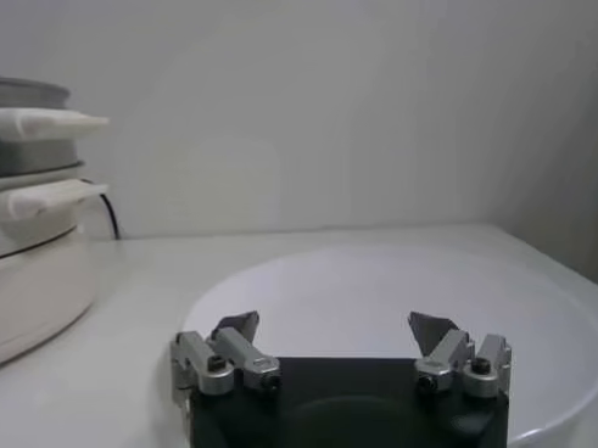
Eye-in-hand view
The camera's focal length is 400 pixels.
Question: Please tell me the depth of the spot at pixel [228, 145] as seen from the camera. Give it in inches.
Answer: 25.6 in or so.

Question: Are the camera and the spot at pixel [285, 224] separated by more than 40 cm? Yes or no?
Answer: Yes.

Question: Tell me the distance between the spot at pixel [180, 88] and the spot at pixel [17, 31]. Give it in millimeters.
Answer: They're about 257 mm apart.

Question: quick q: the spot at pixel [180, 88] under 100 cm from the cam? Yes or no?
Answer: Yes.

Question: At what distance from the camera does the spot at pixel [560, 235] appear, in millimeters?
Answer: Estimated at 670 mm.

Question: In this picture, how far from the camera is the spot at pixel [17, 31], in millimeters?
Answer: 623 mm from the camera.

